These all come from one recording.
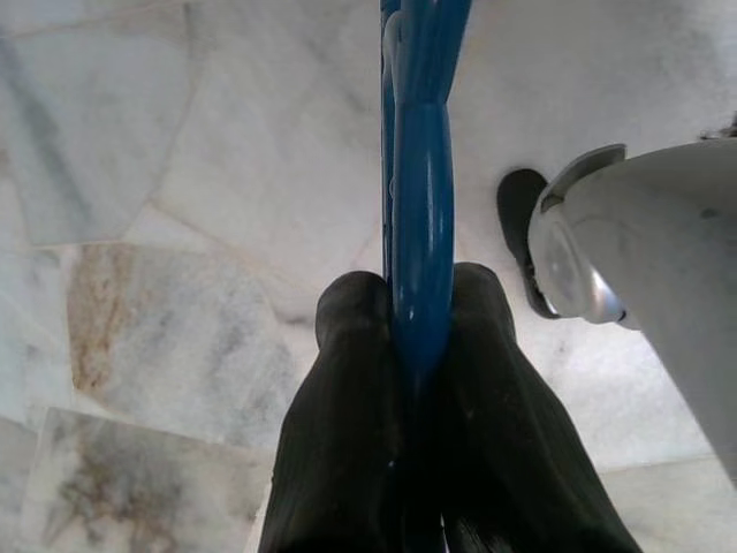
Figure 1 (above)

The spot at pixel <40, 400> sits 81 centimetres from the camera.
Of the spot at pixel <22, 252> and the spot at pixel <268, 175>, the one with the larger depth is the spot at pixel <22, 252>.
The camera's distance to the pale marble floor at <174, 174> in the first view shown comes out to 66 centimetres.
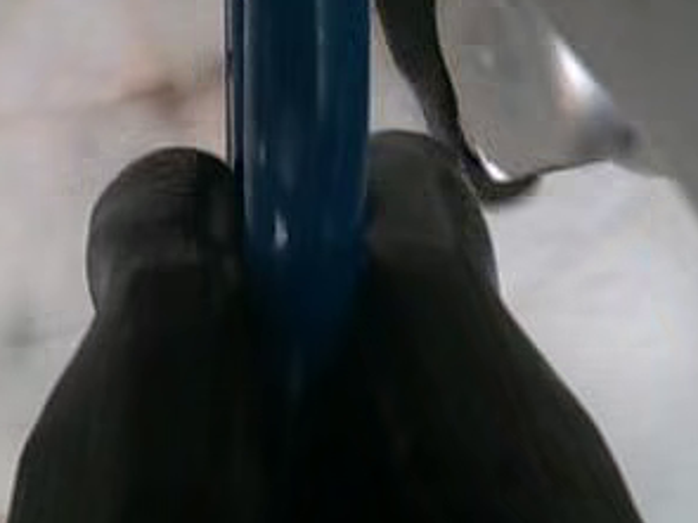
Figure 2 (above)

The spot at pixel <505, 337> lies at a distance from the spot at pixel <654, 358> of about 63 centimetres.
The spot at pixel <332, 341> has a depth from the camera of 7 centimetres.
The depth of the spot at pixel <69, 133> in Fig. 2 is 61 centimetres.
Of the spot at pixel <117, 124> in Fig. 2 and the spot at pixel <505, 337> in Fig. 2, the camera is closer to the spot at pixel <505, 337> in Fig. 2.
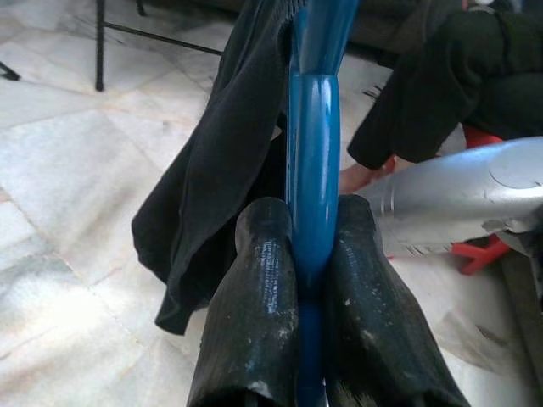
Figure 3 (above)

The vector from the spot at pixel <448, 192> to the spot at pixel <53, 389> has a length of 76 centimetres.
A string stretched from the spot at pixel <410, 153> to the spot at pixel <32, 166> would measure 93 centimetres.
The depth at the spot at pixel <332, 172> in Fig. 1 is 62 centimetres.
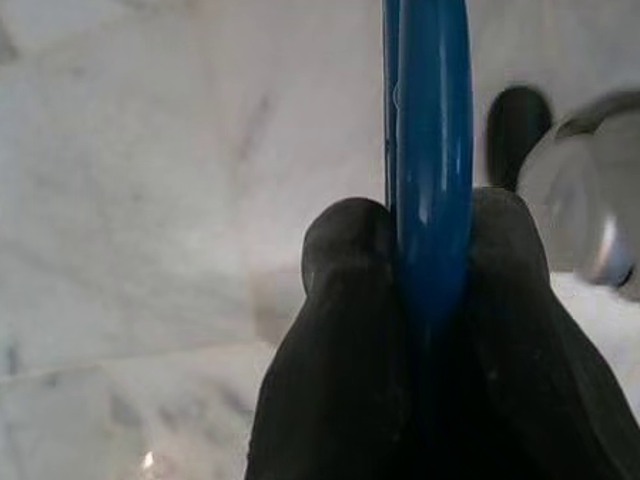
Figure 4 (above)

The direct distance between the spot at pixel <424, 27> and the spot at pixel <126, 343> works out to 73 centimetres.
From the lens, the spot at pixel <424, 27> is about 6 centimetres away.
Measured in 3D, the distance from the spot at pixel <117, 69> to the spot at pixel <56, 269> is 26 centimetres.
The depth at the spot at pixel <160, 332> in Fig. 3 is 74 centimetres.
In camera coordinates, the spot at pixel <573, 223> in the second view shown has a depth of 63 centimetres.
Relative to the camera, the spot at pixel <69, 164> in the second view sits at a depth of 62 centimetres.
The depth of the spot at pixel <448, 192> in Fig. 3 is 32 centimetres.
